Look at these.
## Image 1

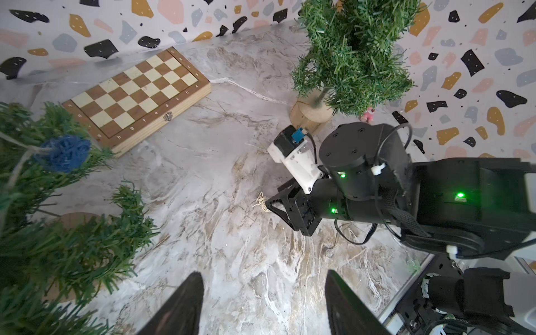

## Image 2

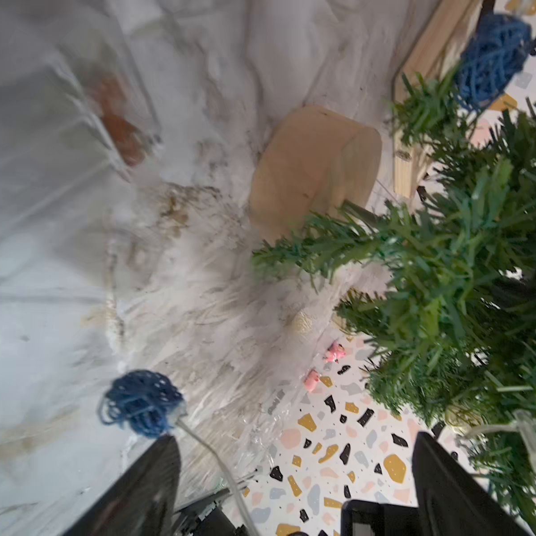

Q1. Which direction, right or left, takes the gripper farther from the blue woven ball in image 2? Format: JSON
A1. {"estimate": "left"}

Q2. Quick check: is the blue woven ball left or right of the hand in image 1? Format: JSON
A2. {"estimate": "left"}

